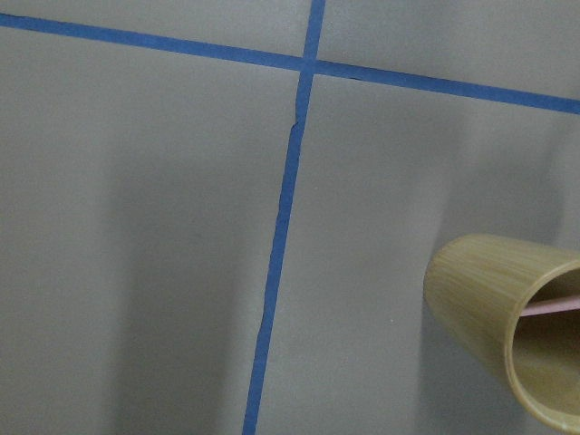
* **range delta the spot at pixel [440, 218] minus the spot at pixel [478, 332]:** 97 mm
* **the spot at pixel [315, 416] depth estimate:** 327 mm
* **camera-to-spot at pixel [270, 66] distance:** 312 mm
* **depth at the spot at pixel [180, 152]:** 317 mm
